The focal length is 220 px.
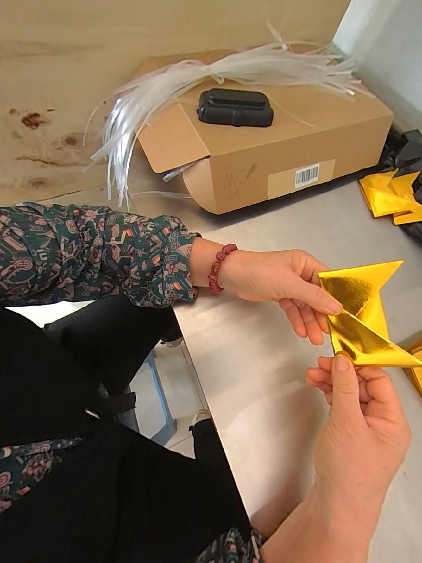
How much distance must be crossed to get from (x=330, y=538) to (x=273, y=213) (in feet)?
1.275

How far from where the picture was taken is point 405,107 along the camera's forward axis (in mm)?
458

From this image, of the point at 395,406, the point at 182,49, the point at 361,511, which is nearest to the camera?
the point at 361,511

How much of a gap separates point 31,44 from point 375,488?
24.97 inches

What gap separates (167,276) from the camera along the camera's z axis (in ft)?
0.887

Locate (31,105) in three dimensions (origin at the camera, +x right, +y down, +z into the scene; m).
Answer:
(-0.295, -0.293, 0.361)

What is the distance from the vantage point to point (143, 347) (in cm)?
50.7

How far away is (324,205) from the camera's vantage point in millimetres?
391

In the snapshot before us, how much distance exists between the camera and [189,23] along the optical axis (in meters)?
0.323

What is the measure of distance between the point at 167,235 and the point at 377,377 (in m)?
0.264

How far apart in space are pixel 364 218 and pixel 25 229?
19.49 inches

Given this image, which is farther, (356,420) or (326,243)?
(326,243)

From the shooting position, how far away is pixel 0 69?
0.310 metres

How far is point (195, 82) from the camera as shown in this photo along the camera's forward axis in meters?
0.329

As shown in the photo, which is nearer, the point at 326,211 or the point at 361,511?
the point at 361,511

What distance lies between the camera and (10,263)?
21.0 cm

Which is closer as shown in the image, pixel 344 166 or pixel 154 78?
pixel 154 78

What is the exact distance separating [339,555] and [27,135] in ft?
2.228

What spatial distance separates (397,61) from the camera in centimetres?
43.2

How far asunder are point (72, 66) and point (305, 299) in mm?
475

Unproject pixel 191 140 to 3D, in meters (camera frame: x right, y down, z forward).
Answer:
(-0.027, -0.199, 0.301)

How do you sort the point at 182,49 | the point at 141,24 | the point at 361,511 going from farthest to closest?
the point at 182,49 → the point at 141,24 → the point at 361,511

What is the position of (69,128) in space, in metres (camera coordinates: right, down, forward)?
(-0.265, -0.290, 0.412)
